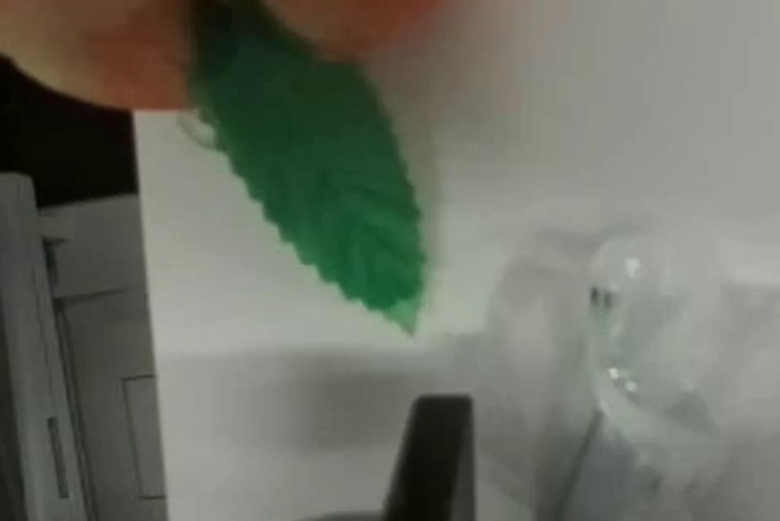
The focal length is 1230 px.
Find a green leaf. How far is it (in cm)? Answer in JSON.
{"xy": [295, 114], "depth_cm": 15.6}
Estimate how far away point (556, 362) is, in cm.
17.7
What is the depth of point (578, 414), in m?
0.168
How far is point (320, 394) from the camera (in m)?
0.192
